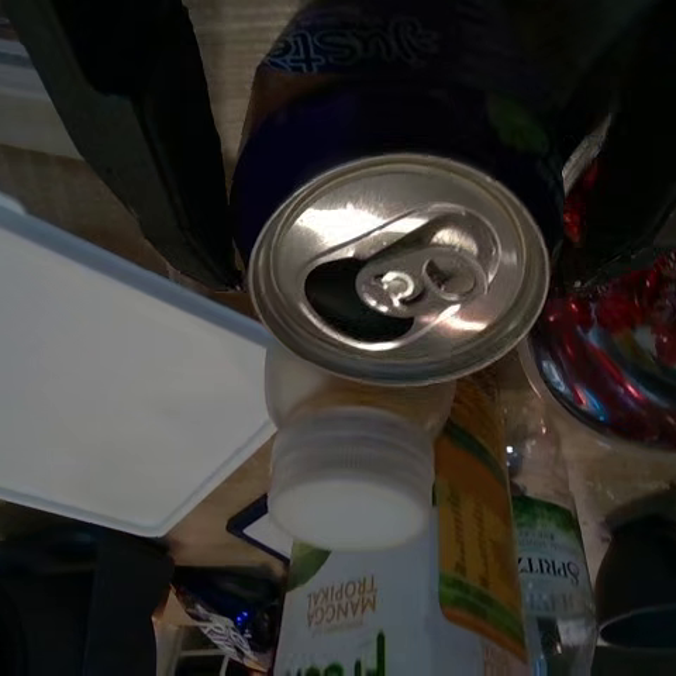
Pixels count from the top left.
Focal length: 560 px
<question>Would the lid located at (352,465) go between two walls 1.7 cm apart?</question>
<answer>no</answer>
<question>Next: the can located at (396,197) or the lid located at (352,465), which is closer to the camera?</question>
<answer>the can</answer>
